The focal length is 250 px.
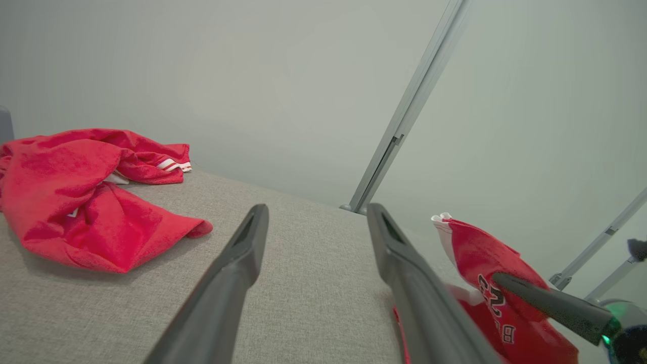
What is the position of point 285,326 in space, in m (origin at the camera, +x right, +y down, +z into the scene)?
(-0.030, 0.130, 0.210)

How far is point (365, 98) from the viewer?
0.64 m

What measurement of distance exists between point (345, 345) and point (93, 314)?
195 millimetres

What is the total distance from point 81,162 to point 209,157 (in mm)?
443

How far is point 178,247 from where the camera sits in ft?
0.80

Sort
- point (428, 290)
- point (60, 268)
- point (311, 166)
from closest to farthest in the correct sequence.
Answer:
point (428, 290), point (60, 268), point (311, 166)

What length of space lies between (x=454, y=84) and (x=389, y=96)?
0.573 feet

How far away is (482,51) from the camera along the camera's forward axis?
1.998 feet

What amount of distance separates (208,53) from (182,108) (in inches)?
5.87

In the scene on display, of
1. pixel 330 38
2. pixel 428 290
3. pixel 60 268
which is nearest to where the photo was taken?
pixel 428 290

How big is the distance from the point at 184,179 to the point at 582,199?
119.5 cm

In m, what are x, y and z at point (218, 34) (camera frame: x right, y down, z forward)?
(-0.226, -0.309, 0.548)

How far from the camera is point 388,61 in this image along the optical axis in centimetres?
60.3

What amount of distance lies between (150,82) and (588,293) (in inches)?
64.59

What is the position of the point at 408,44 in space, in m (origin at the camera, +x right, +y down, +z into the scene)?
(0.210, -0.308, 0.589)

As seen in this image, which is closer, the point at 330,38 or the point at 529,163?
the point at 330,38

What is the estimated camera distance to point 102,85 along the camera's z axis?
0.57 metres

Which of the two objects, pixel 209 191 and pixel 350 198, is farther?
pixel 350 198

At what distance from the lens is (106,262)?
0.600 ft

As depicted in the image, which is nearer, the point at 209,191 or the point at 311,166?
the point at 209,191

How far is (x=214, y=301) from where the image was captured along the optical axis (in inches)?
2.56

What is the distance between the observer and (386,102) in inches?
25.46

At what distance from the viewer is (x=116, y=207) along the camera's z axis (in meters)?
0.24
